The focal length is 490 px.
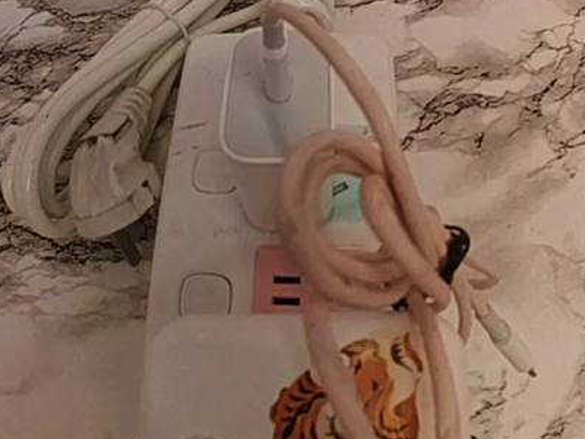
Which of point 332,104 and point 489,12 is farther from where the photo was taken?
point 489,12

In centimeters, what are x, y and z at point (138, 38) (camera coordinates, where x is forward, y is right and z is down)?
(18.0, -6.1, -7.1)

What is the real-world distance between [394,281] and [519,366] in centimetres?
11.1

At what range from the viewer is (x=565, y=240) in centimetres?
17.6

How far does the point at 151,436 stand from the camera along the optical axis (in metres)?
0.07

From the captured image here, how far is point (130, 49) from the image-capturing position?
7.01 inches

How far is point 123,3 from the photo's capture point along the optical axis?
231mm

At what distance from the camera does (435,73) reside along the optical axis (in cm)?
20.7

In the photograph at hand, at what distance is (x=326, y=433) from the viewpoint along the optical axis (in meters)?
0.07

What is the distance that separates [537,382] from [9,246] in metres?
0.21

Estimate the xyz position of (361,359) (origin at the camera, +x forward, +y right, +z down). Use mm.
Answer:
(76, 11, 22)

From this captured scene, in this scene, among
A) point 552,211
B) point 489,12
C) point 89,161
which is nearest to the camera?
point 89,161

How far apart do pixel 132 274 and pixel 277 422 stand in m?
0.12

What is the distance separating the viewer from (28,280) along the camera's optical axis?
178 mm

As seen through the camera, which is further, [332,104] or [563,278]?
[563,278]

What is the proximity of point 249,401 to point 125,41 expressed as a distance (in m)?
0.16

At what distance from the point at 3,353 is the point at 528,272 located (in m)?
0.20

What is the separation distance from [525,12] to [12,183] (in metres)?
0.25

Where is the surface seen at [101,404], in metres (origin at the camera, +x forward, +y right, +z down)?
(0.160, -0.068, 0.066)

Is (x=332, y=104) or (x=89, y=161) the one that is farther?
(x=89, y=161)

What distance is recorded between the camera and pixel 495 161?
0.19 meters

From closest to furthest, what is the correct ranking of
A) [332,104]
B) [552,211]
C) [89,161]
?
[332,104], [89,161], [552,211]

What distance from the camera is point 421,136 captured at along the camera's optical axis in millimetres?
195
